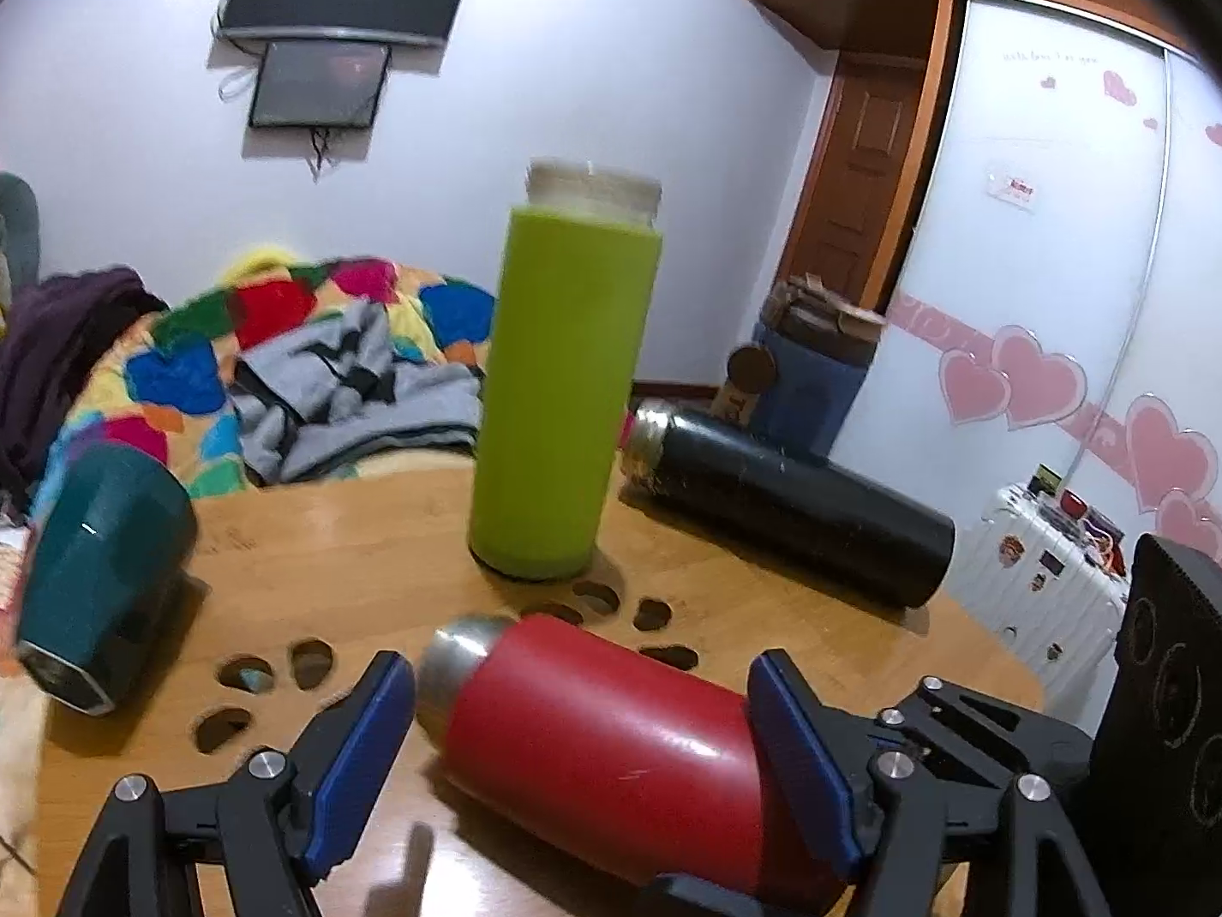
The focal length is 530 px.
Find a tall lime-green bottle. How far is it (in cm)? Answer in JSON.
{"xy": [582, 258], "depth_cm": 17.1}
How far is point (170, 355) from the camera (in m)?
0.540
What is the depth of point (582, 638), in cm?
14.0
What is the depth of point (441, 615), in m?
0.220
